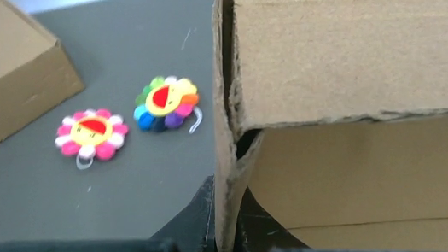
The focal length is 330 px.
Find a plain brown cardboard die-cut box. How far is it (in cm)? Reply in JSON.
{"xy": [9, 71], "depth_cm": 32.4}
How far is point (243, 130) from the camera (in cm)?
6.1
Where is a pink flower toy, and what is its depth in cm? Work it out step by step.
Pixel: (91, 133)
Edge pixels: (60, 148), (123, 124)
Size in the image = sqrt((123 - 60)^2 + (148 - 124)^2) = 67 px
True size: about 6.5 cm
Distance from the camera = focal length * true size / size in the image = 330 * 6.5 / 67 = 32.0 cm
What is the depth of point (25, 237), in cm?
28.8
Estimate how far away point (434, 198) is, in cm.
20.0
